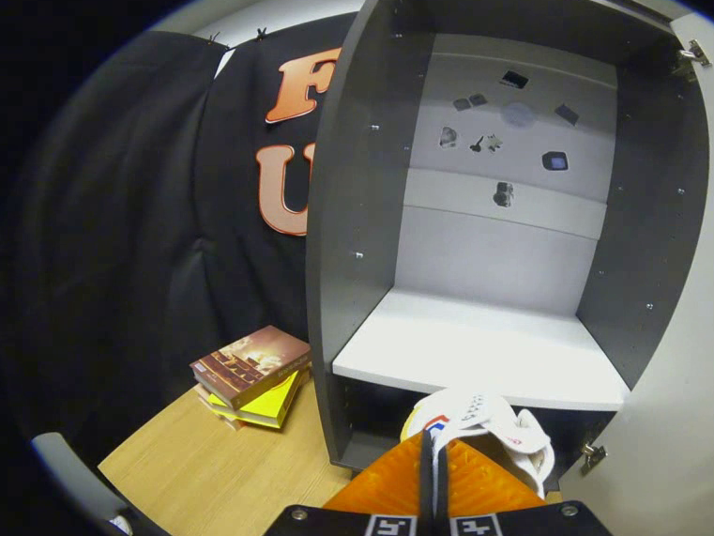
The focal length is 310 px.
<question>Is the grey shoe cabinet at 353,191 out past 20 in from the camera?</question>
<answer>no</answer>
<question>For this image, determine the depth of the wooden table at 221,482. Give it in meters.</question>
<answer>That's 0.369 m.</answer>
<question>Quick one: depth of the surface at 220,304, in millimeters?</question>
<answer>The camera is 917 mm from the surface at 220,304.</answer>
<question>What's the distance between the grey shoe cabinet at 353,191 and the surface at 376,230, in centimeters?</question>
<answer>About 10.1 cm, straight-line.</answer>
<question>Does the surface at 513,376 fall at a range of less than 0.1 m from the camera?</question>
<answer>no</answer>
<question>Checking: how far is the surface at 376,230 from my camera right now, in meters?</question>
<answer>The surface at 376,230 sits about 0.383 m away.</answer>
